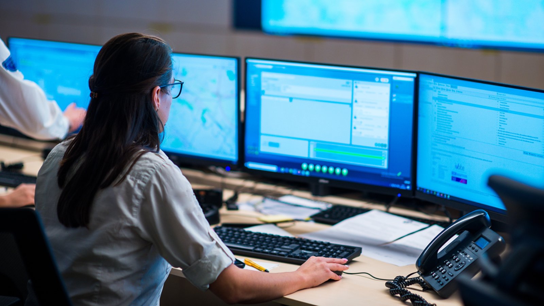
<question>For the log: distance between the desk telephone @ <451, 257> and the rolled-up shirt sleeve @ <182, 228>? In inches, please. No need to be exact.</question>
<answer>Straight line: 26 in.</answer>
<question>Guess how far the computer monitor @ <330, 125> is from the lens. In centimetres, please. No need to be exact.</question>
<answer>Roughly 242 cm from the viewpoint.</answer>
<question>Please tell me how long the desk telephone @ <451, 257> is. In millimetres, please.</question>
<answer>I'd say 272 mm.</answer>
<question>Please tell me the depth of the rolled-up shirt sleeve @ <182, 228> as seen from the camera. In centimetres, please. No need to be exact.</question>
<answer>Somewhere near 185 cm.</answer>
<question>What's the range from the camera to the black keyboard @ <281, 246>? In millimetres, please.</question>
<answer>Approximately 2262 mm.</answer>
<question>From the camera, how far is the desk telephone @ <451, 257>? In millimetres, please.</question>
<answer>2057 mm, roughly.</answer>
